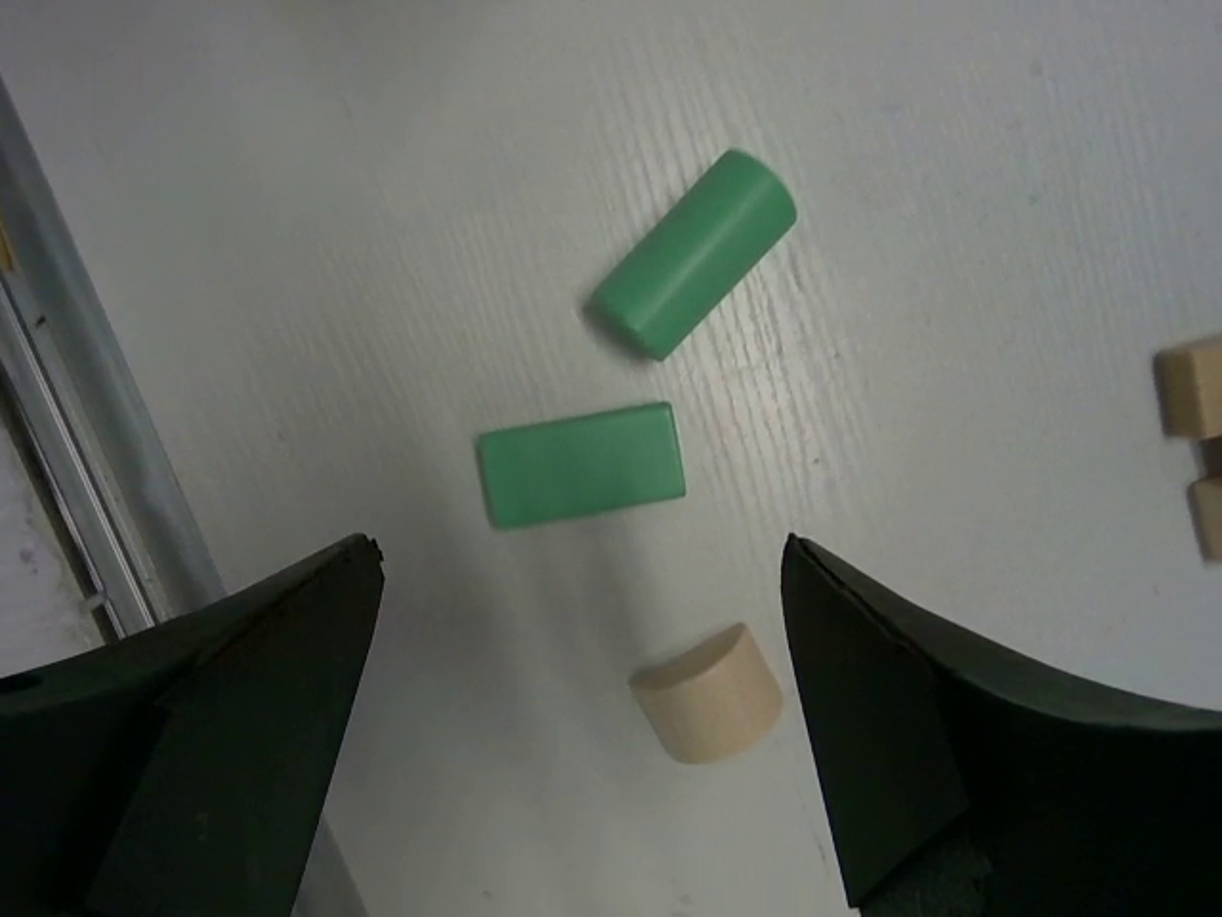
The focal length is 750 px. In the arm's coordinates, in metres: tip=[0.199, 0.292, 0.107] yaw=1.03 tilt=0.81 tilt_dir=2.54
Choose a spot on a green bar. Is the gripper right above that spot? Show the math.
Green bar: pixel (613, 459)
Spot straight below the gripper: (572, 502)
Gap right in the image ≈ 0.011 m
Gap up in the image ≈ 0.014 m
Image right, in the arm's axes = (cos(yaw), sin(yaw)) = (cos(1.03), sin(1.03)) = (0.515, 0.857)
Image up, in the arm's axes = (-sin(yaw), cos(yaw)) = (-0.857, 0.515)
Move = gap right × image right + gap up × image up = 0.011 × (0.515, 0.857) + 0.014 × (-0.857, 0.515) = (-0.006, 0.017) m
Goal = tip + move = (0.199, 0.292) + (-0.006, 0.017) = (0.193, 0.309) m
Length of the move = √((-0.006)² + 0.017²) = 0.018 m
Lined up (within 0.02 m)? 0.018 < 0.02, so yes
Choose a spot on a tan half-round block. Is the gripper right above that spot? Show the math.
Tan half-round block: pixel (711, 702)
Spot straight below the gripper: (572, 502)
Gap right in the image ≈ 0.043 m
Gap up in the image ≈ -0.062 m
Image right, in the arm's axes = (cos(yaw), sin(yaw)) = (cos(1.03), sin(1.03)) = (0.515, 0.857)
Image up, in the arm's axes = (-sin(yaw), cos(yaw)) = (-0.857, 0.515)
Move = gap right × image right + gap up × image up = 0.043 × (0.515, 0.857) + (-0.062) × (-0.857, 0.515) = (0.075, 0.005) m
Goal = tip + move = (0.199, 0.292) + (0.075, 0.005) = (0.274, 0.297) m
Length of the move = √(0.075² + 0.005²) = 0.075 m
Lined up (within 0.02 m)? 0.075 ≥ 0.02, so no
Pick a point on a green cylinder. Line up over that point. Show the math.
Green cylinder: pixel (736, 211)
Spot straight below the gripper: (572, 502)
Gap right in the image ≈ 0.045 m
Gap up in the image ≈ 0.085 m
Image right, in the arm's axes = (cos(yaw), sin(yaw)) = (cos(1.03), sin(1.03)) = (0.515, 0.857)
Image up, in the arm's axes = (-sin(yaw), cos(yaw)) = (-0.857, 0.515)
Move = gap right × image right + gap up × image up = 0.045 × (0.515, 0.857) + 0.085 × (-0.857, 0.515) = (-0.050, 0.082) m
Goal = tip + move = (0.199, 0.292) + (-0.050, 0.082) = (0.149, 0.374) m
Length of the move = √((-0.050)² + 0.082²) = 0.096 m
Lined up already (within 0.02 m)? 0.096 ≥ 0.02, so no
